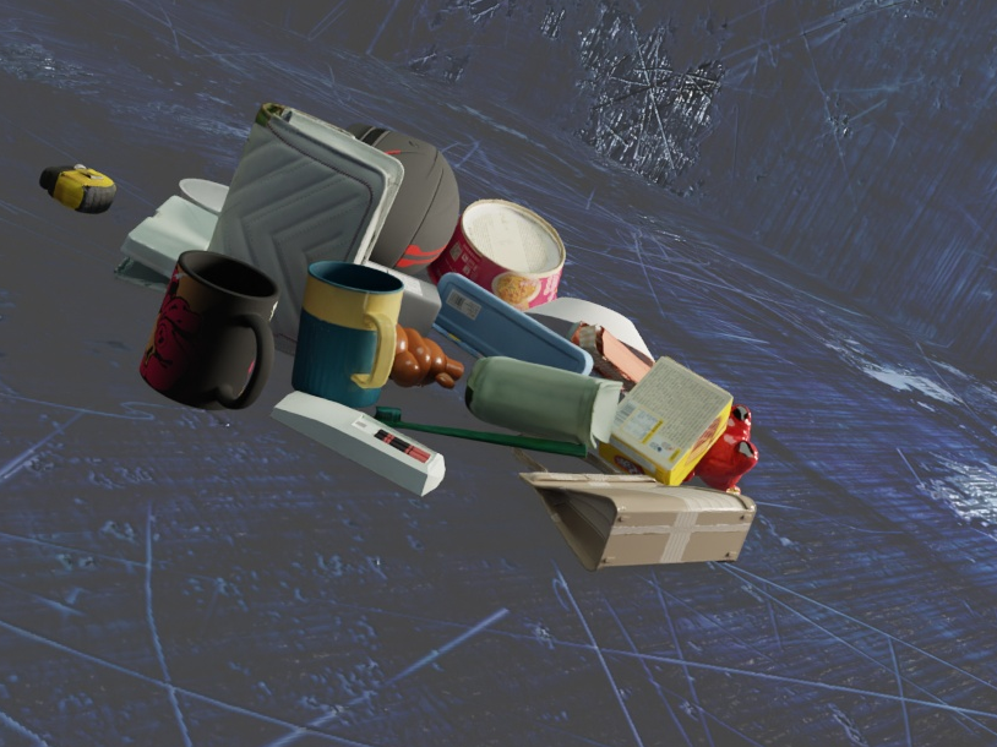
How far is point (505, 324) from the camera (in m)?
1.187
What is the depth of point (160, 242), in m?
1.073
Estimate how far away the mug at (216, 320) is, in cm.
86.4
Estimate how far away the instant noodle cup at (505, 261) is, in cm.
139.7
